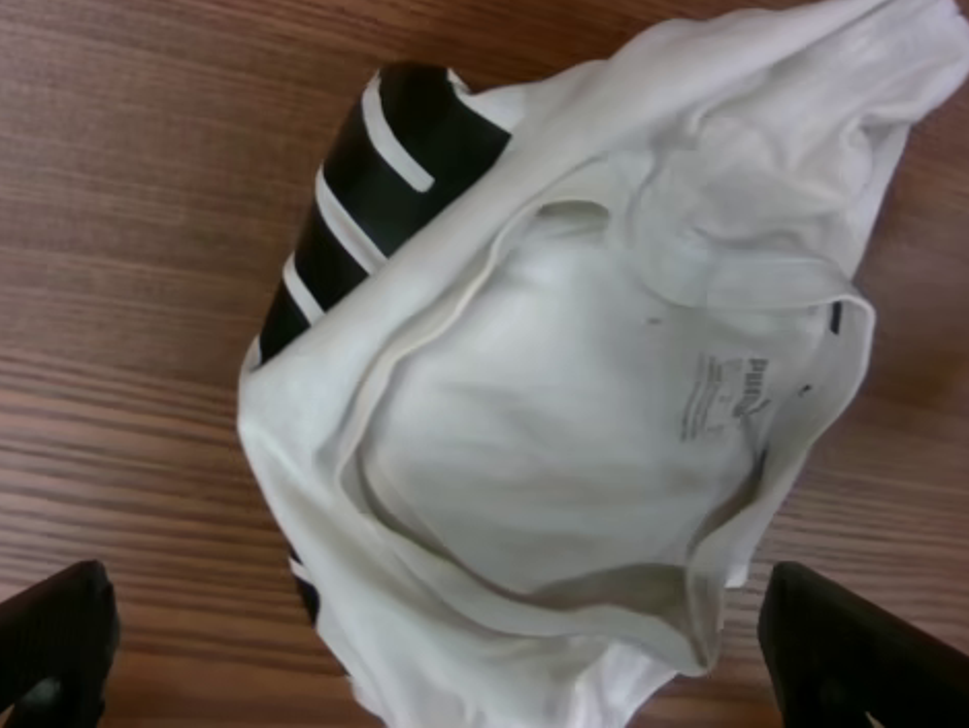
**Are the gripper fingertips closer than 22 cm to the garment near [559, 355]? Answer yes or no.**
Yes.

